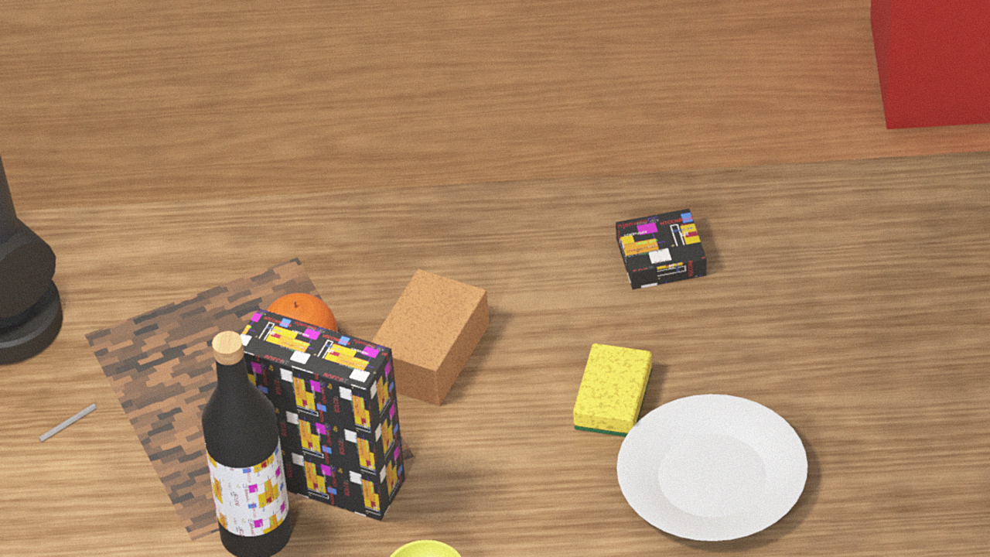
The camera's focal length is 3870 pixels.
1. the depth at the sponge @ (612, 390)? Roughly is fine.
approx. 4.1 metres
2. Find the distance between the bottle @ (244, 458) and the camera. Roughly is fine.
approx. 3.9 metres
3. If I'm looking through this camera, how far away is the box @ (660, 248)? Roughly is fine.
approx. 4.3 metres
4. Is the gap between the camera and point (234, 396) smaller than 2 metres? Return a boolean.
false
